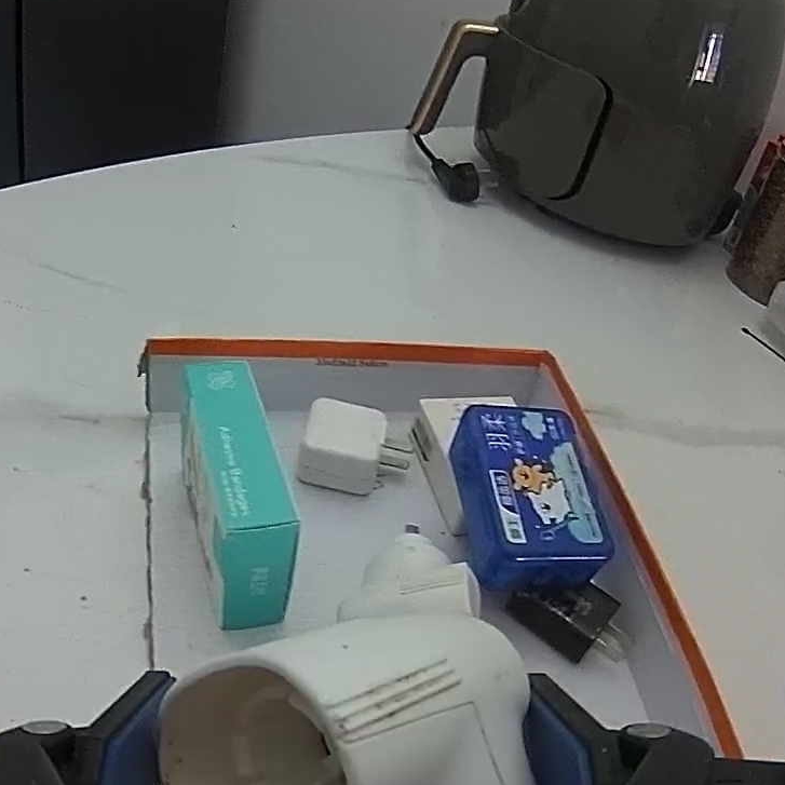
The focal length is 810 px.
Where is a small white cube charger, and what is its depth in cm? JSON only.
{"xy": [342, 447], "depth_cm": 39.8}
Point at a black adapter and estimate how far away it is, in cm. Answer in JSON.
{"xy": [567, 623], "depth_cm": 36.0}
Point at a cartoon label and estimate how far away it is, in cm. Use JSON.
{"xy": [529, 499], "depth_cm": 35.6}
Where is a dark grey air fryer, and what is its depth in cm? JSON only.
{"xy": [632, 94], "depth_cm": 55.9}
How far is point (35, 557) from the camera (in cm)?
35.9
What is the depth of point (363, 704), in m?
0.102
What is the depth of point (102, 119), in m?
1.313
